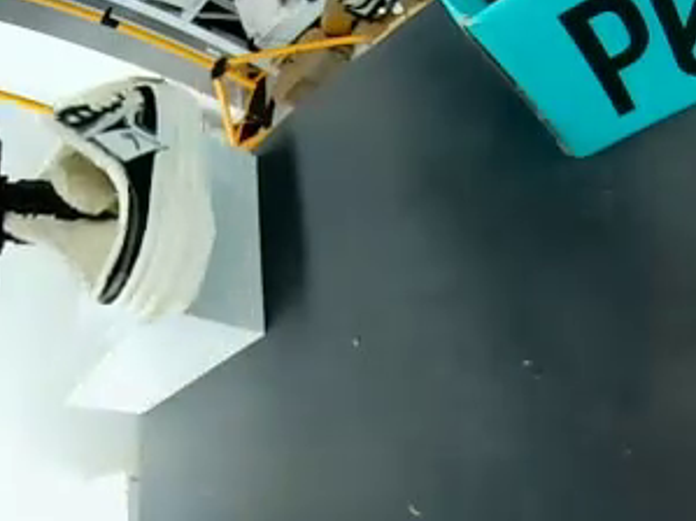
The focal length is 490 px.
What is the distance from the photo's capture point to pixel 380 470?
37.7 centimetres

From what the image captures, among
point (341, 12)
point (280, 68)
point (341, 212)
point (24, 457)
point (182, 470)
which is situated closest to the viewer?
point (341, 212)

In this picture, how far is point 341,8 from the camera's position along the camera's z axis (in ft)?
6.614

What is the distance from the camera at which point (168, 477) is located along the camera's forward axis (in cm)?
64.1

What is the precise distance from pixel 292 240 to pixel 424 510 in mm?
344

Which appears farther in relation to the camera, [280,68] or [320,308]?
[280,68]

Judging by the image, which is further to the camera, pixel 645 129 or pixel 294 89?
pixel 294 89

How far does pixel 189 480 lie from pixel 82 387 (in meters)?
0.208

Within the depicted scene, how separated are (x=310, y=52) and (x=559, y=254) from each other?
208.3 cm

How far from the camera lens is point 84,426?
1.408 metres

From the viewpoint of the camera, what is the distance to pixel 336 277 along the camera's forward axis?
1.636 ft

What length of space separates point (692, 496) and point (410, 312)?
266mm

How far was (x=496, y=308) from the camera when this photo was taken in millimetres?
354

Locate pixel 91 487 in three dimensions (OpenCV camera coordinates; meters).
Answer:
(-0.829, 0.694, 1.299)

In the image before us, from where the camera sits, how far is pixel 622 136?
313 mm

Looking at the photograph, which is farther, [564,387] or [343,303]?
[343,303]

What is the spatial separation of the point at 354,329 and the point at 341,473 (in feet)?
0.438

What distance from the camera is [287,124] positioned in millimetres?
678

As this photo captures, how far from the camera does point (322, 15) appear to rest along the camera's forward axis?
2.097 metres

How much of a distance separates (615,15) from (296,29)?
2.408m

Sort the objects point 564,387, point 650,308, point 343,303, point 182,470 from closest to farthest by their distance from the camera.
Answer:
1. point 650,308
2. point 564,387
3. point 343,303
4. point 182,470

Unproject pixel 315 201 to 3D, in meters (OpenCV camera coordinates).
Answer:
(-0.037, -0.069, 0.568)

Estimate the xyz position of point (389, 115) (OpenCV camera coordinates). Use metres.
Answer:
(0.046, -0.160, 0.521)
